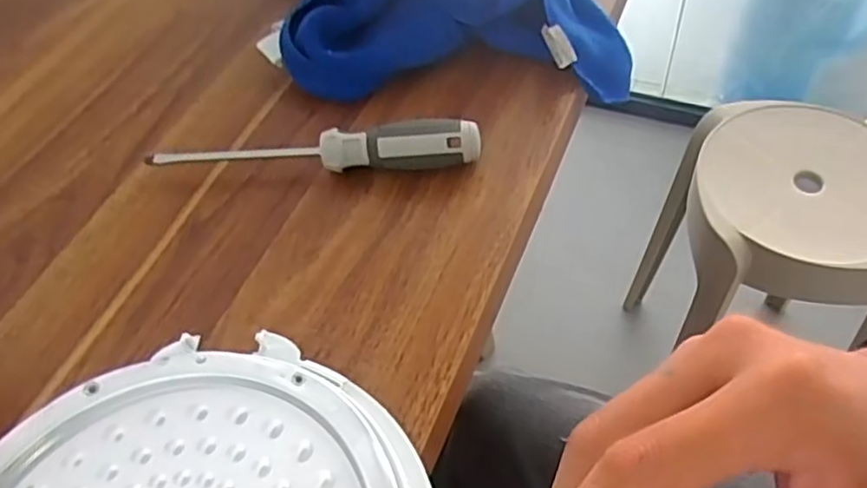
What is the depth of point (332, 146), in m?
0.372
